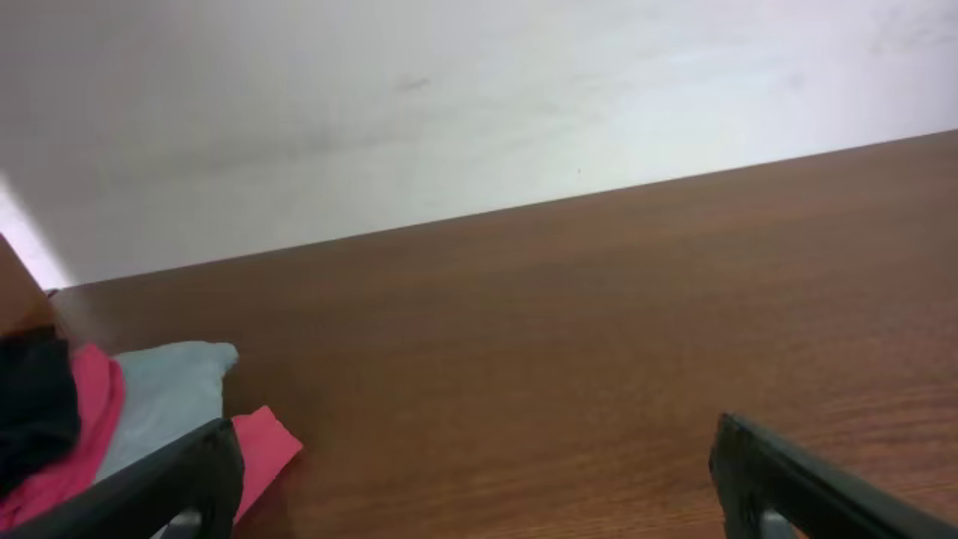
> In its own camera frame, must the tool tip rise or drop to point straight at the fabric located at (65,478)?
Down.
